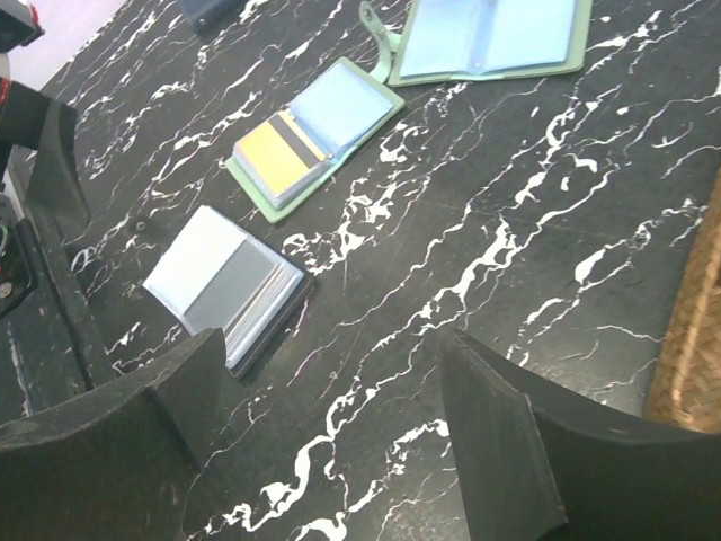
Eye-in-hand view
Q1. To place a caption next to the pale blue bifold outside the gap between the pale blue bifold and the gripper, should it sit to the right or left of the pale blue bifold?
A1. right

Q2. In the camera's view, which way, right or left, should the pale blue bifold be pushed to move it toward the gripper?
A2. left

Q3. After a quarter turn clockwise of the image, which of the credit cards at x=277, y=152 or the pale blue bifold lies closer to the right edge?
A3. the pale blue bifold

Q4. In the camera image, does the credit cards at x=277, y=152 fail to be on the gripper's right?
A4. yes

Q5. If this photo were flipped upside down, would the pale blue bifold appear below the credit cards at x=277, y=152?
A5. yes

